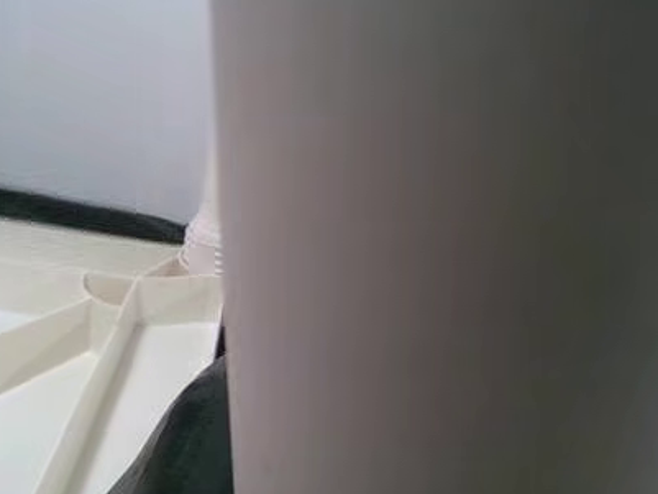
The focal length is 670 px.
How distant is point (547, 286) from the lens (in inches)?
1.89

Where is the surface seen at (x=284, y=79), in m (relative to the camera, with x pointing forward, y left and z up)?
(0.050, 0.003, 0.012)

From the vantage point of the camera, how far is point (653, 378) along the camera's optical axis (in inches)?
1.98

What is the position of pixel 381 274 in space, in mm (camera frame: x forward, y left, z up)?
(50, -4, -2)

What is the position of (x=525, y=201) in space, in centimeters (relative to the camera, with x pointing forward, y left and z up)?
(4.6, -1.4, 0.3)

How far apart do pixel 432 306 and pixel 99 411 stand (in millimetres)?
280

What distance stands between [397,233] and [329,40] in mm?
14

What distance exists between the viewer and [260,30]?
51mm

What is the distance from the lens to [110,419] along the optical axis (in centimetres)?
29.3

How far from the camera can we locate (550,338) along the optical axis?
0.049 m

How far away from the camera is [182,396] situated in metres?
0.075

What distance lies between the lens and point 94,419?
0.291 metres

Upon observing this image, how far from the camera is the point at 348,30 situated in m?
0.046

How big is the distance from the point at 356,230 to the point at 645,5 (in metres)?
0.024

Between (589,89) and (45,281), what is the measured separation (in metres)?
0.413

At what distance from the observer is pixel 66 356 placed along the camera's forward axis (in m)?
0.342

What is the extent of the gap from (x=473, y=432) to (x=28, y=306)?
1.216 ft
